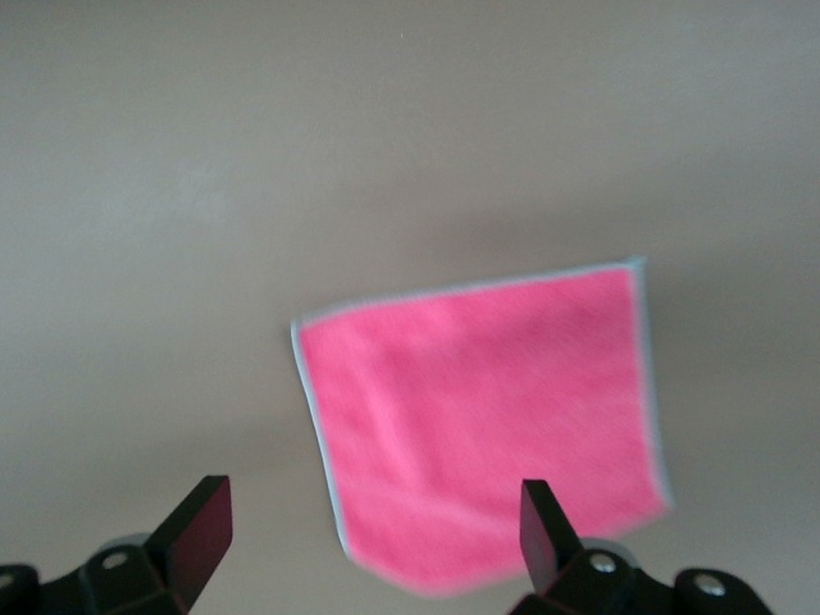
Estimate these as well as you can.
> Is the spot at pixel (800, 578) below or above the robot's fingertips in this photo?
below
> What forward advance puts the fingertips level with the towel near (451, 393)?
18.2 centimetres
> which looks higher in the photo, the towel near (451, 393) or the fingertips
the towel near (451, 393)
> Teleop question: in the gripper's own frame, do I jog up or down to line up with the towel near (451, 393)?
down
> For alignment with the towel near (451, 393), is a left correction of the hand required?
no
